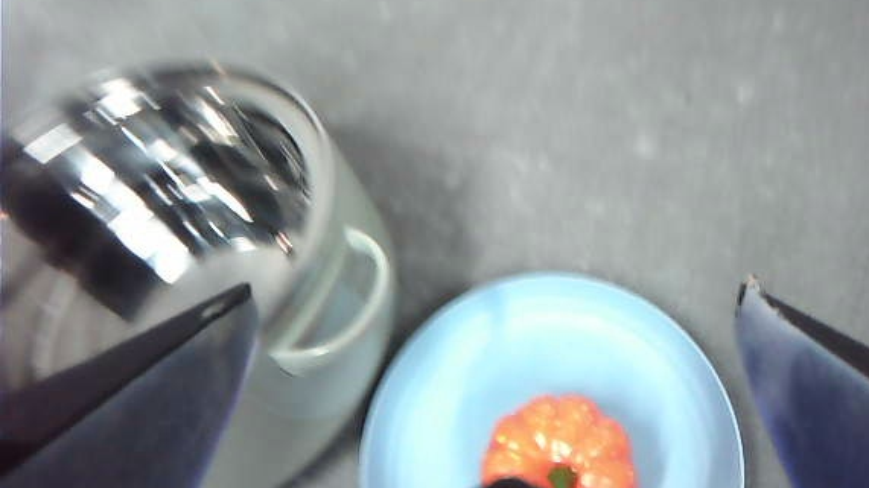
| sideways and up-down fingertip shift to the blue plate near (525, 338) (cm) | right: 1.7, down: 17.7 |
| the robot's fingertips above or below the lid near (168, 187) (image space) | below |
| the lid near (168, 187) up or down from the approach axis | down |
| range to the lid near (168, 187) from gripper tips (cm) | 38.3 |
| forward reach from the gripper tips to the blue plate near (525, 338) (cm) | 24.0 |
